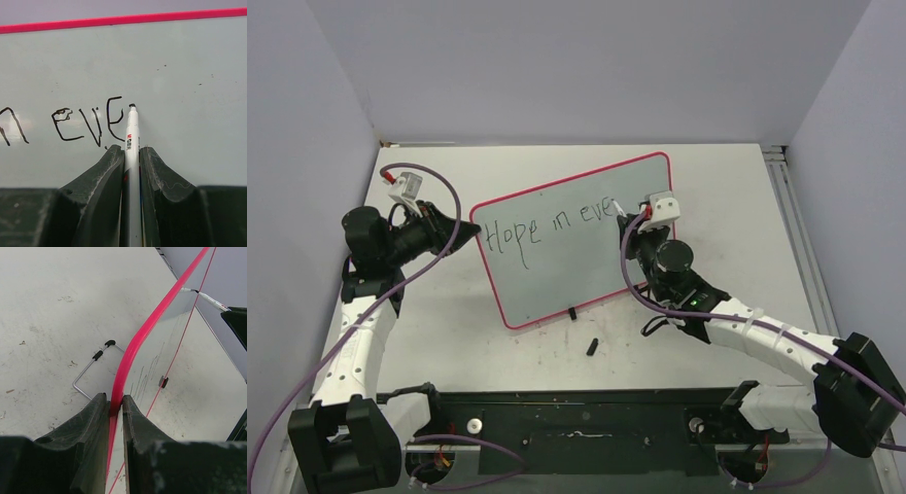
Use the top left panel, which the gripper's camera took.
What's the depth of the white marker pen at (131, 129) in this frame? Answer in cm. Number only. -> 16.0
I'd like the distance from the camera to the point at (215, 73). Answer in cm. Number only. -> 17.6
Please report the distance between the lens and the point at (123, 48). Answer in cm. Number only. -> 17.4
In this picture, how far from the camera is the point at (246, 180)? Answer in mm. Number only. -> 210
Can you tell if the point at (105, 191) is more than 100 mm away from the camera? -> Nope
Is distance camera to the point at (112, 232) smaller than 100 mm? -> Yep
